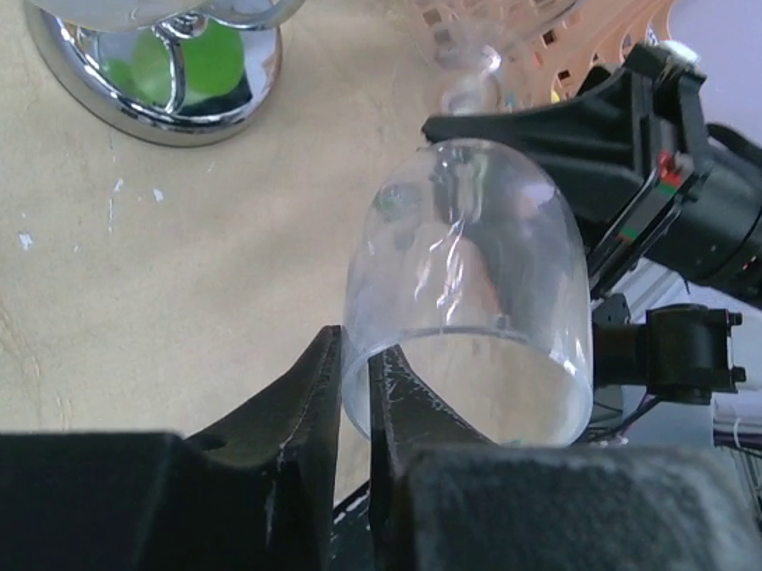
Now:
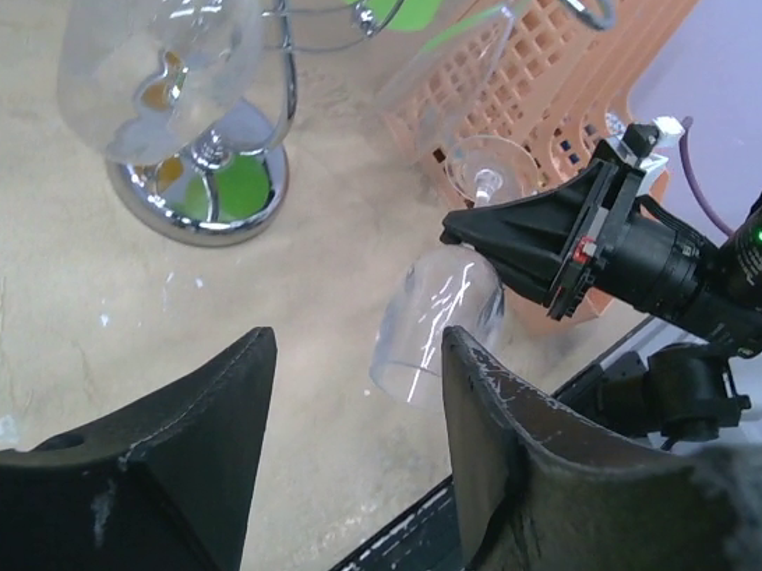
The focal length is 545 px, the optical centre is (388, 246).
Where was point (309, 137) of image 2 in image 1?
[306, 7]
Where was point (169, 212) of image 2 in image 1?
[116, 93]
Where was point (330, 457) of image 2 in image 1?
hidden
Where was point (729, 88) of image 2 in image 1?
out of view
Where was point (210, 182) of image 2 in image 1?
[175, 55]
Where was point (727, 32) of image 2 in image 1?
out of view
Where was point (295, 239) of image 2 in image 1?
[282, 144]
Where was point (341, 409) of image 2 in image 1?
hidden
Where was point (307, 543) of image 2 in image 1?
hidden
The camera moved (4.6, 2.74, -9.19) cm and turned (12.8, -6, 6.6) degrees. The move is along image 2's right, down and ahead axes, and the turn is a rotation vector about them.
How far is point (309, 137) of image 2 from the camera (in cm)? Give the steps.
Match in image 1: (306, 7)
Lens distortion: small
Without the rotation = (306, 7) rotated by (-12.8, 6, -6.6) degrees = (349, 150)
Disparity in x = 349 - 309 = 40 px
Pixels from centre = 349 - 388 = -39 px
Depth = (focal length * move right - pixels from centre * move ahead) / disparity = (545 * 4.6 - (-39) * (-9.19)) / 40 = (2507 - 358.41) / 40 = 2148.59 / 40 = 53.7 cm
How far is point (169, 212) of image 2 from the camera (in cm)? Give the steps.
Match in image 1: (116, 93)
Lens distortion: small
Without the rotation = (116, 93) rotated by (-12.8, 6, -6.6) degrees = (183, 249)
Disparity in y = 249 - 212 = 37 px
Pixels from centre = 249 - 246 = 3 px
Depth = (focal length * move down - pixels from centre * move ahead) / disparity = (545 * 2.74 - 3 * (-9.19)) / 37 = (1493.3 - (-27.57)) / 37 = 1520.87 / 37 = 41.1 cm
